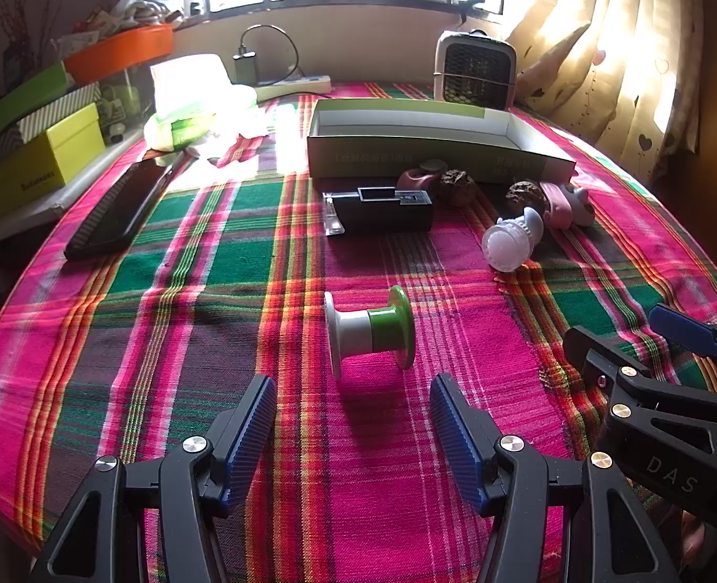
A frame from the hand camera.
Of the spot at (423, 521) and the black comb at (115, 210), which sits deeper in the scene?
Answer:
black comb at (115, 210)
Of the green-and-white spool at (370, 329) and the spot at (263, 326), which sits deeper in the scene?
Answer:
spot at (263, 326)
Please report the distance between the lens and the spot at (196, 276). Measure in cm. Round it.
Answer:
17
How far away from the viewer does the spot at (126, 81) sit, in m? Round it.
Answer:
0.40
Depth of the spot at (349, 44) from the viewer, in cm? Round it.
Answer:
56
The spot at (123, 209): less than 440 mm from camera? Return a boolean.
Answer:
True
